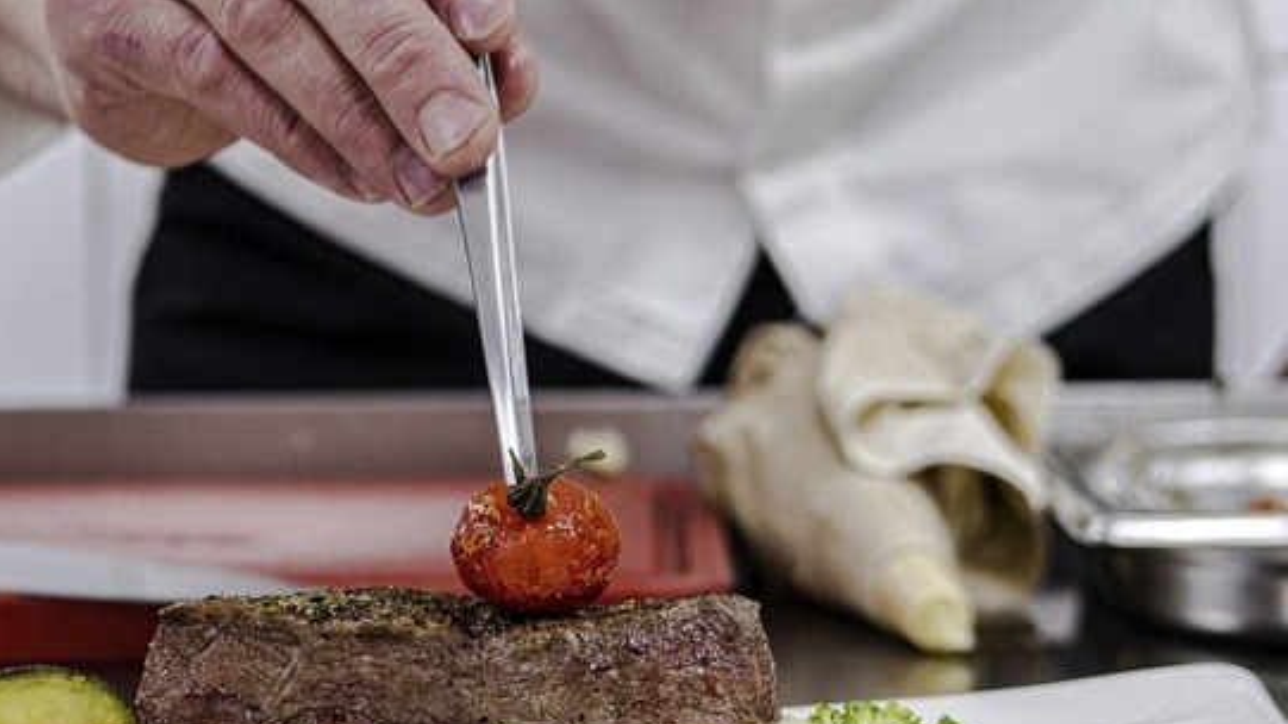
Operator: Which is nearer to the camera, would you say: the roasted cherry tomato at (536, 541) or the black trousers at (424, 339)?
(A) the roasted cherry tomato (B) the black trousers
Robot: A
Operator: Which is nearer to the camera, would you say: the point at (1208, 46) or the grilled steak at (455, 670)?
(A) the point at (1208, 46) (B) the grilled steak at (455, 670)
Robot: B
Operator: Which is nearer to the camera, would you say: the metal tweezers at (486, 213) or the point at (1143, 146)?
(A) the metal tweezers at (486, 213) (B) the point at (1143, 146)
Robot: A
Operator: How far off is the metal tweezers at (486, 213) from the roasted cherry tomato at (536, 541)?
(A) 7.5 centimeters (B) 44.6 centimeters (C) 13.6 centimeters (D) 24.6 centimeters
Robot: A
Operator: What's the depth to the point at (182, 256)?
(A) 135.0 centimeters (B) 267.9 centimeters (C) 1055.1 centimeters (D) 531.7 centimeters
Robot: A
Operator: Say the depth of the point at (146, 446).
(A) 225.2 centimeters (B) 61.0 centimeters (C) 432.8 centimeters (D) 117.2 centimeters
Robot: D
